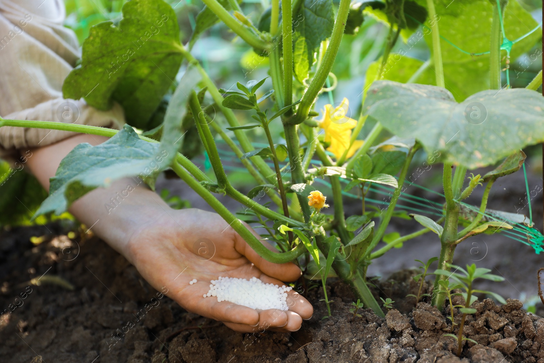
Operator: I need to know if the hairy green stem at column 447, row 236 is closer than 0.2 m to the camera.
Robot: No.
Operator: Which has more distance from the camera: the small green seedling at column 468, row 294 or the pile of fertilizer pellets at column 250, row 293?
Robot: The pile of fertilizer pellets.
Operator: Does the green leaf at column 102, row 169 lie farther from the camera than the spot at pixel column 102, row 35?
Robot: No.
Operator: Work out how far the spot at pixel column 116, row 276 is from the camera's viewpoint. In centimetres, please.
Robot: About 70.8 cm.
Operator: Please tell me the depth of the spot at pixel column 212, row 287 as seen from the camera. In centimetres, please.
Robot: About 51.9 cm.
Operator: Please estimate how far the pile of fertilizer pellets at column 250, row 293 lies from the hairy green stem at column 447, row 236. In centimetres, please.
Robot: About 18.3 cm.
